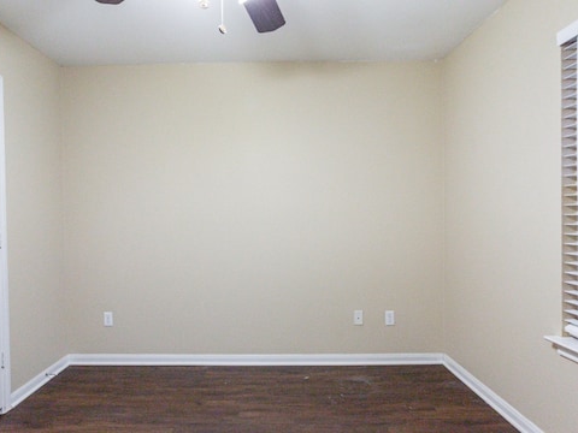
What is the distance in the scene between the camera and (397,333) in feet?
11.0

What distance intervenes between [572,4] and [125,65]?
9.90 ft

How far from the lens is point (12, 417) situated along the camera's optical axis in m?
2.41

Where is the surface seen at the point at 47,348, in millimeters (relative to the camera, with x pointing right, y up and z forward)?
(-1890, -1031, 2976)

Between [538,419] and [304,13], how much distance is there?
2.72m

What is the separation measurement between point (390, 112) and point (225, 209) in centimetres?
160

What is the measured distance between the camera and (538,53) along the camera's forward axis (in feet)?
7.15

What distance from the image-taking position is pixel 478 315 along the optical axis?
9.25 ft

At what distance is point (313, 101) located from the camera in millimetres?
3267

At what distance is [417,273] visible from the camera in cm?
334

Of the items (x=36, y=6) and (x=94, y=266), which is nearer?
(x=36, y=6)

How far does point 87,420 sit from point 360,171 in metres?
2.64

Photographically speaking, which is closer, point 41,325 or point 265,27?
point 265,27

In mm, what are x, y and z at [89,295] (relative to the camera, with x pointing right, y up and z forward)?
(-1699, -672, 3257)

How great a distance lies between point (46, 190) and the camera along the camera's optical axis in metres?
2.99

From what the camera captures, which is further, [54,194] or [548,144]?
[54,194]

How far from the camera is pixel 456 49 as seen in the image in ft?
10.1

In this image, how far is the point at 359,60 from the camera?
128 inches

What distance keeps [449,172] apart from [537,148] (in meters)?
1.03

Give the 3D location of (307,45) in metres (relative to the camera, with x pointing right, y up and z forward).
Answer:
(0.13, 1.28, 2.94)

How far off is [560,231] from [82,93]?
11.5ft
